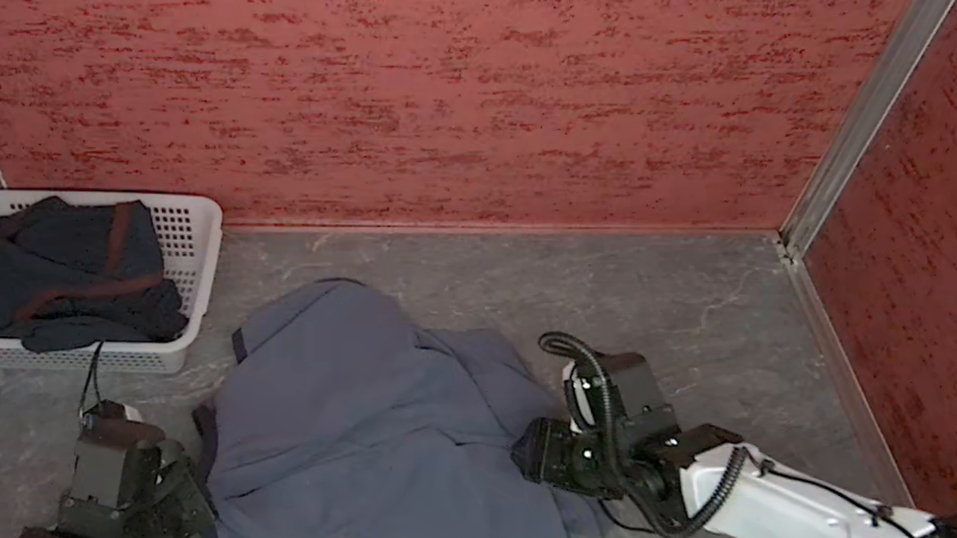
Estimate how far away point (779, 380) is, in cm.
108.4
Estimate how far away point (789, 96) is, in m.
1.10
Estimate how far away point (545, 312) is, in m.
1.15
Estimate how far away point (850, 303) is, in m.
1.17
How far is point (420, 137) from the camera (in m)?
1.14
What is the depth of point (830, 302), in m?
1.22
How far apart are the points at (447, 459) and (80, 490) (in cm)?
45.3
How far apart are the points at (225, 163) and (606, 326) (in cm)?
58.2
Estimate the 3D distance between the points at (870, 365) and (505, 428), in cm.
53.0
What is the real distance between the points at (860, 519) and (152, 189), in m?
0.98
